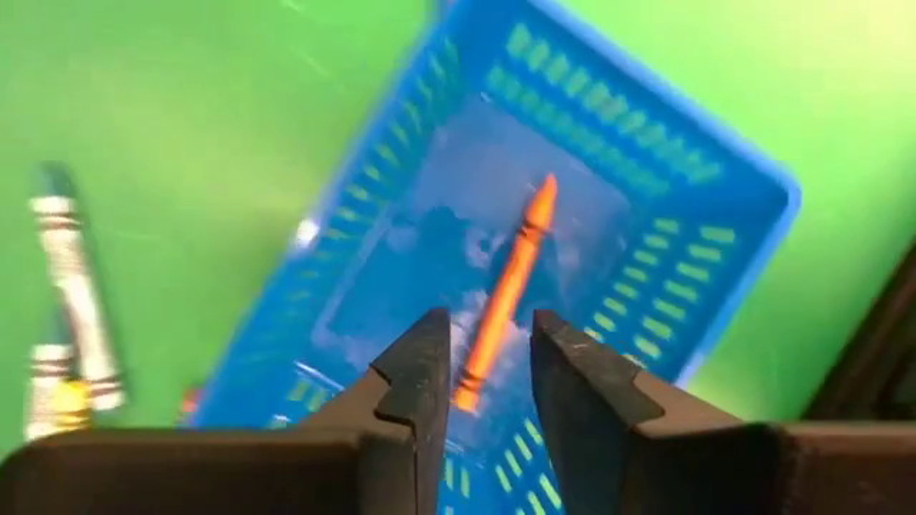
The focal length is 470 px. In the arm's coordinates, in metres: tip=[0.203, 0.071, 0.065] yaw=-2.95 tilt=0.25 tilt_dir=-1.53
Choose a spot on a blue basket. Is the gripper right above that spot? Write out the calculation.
Blue basket: pixel (629, 186)
Where the gripper would land: (477, 280)
Offset right in the picture ≈ 0.058 m
Offset up in the picture ≈ 0.035 m
Picture right, in the arm's axes = (cos(yaw), sin(yaw)) = (cos(-2.95), sin(-2.95)) = (-0.982, -0.190)
Picture up, in the arm's axes = (-sin(yaw), cos(yaw)) = (0.190, -0.982)
Move = offset right × picture right + offset up × picture up = 0.058 × (-0.982, -0.190) + 0.035 × (0.190, -0.982) = (-0.050, -0.045) m
New position = tip + move = (0.203, 0.071) + (-0.050, -0.045) = (0.153, 0.026) m
Length of the move = √((-0.050)² + (-0.045)²) = 0.067 m
Lined up (within 0.02 m)? 0.067 ≥ 0.02, so no
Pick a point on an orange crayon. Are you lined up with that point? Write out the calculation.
Orange crayon: pixel (510, 279)
Where the gripper would land: (477, 280)
Offset right in the picture ≈ 0.011 m
Offset up in the picture ≈ 0.001 m
Picture right, in the arm's axes = (cos(yaw), sin(yaw)) = (cos(-2.95), sin(-2.95)) = (-0.982, -0.190)
Picture up, in the arm's axes = (-sin(yaw), cos(yaw)) = (0.190, -0.982)
Move = offset right × picture right + offset up × picture up = 0.011 × (-0.982, -0.190) + 0.001 × (0.190, -0.982) = (-0.011, -0.003) m
New position = tip + move = (0.203, 0.071) + (-0.011, -0.003) = (0.192, 0.068) m
Length of the move = √((-0.011)² + (-0.003)²) = 0.011 m
Lined up (within 0.02 m)? 0.011 < 0.02, so yes
